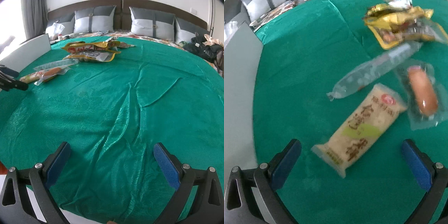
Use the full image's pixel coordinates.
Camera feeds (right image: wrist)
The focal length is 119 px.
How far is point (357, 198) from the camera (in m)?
0.093
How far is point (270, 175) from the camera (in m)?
0.052
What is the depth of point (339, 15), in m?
0.214
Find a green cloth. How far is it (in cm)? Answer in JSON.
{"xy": [302, 66], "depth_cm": 16.5}
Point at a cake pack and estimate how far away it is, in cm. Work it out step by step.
Position in the image: (358, 125)
Opposite edges: (349, 116), (376, 141)
Span in the image = sqrt((376 - 349)^2 + (141 - 116)^2) = 37 px
True span ≈ 3.5 cm
Distance from the camera = focal length * true span / span in the image = 119 * 3.5 / 37 = 11.3 cm
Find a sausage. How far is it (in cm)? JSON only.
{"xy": [423, 91], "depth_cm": 10.6}
